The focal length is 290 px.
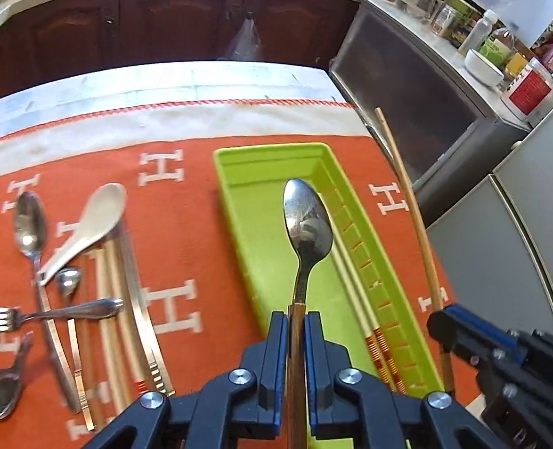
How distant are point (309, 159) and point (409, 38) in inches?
23.61

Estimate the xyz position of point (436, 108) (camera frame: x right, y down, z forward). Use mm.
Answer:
(387, -293, 592)

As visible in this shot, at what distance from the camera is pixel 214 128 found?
33.0 centimetres

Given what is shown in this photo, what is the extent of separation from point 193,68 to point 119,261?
0.332 m

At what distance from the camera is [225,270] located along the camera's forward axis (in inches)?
9.63

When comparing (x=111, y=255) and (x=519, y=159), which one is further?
(x=519, y=159)

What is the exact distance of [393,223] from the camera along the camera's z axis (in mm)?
323

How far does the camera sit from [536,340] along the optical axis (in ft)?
0.343

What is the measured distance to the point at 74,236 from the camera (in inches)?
8.56

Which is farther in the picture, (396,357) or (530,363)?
(396,357)

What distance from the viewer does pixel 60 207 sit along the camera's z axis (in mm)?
232

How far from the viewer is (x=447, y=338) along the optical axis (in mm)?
126

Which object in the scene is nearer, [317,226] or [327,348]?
[327,348]

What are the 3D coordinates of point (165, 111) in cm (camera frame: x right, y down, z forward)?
(-14.2, -14.4, 32.8)

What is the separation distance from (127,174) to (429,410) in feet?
1.006

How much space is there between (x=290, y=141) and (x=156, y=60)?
708 millimetres

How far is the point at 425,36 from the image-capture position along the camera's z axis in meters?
0.576

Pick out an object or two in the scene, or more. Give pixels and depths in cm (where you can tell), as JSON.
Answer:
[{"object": "gold handle", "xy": [297, 392], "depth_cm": 10.1}, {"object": "steel spoon", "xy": [29, 223]}, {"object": "white ceramic spoon", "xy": [88, 228], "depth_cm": 22.1}, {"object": "orange cloth", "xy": [191, 237], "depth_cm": 25.3}, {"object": "green tray", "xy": [257, 166], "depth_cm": 28.3}]
